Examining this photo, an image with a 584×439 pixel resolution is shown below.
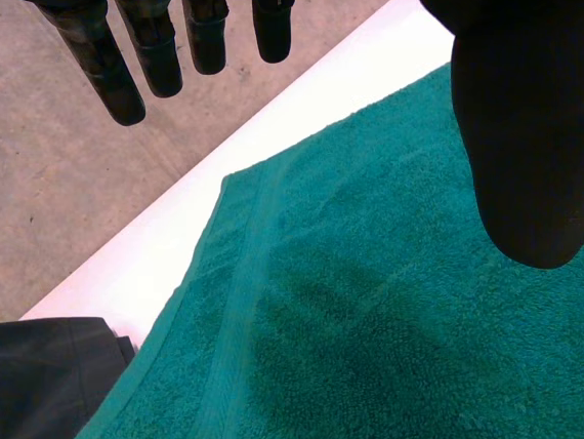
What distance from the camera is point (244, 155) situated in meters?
0.59

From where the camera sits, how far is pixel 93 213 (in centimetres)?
63.4

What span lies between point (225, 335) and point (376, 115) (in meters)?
0.28

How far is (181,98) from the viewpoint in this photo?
67.2 centimetres

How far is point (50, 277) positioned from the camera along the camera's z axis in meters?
0.62

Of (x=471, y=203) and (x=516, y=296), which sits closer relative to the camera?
(x=516, y=296)

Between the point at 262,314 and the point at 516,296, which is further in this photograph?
the point at 262,314

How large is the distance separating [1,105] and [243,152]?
338 mm

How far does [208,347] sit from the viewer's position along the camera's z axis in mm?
265

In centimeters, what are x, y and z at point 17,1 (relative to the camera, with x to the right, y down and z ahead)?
(-36.9, -29.3, 52.6)

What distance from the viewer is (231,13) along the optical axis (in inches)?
27.16

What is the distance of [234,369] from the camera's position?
0.771 feet

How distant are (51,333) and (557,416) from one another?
13.49 inches

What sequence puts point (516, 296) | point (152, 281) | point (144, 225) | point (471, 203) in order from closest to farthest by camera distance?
1. point (516, 296)
2. point (471, 203)
3. point (152, 281)
4. point (144, 225)

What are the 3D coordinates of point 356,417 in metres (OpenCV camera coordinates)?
(0.028, 0.086, 0.174)

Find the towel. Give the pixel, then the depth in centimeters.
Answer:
(367, 314), 22.0 centimeters

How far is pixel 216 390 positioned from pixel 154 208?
0.47 meters

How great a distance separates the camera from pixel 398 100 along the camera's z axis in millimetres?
426
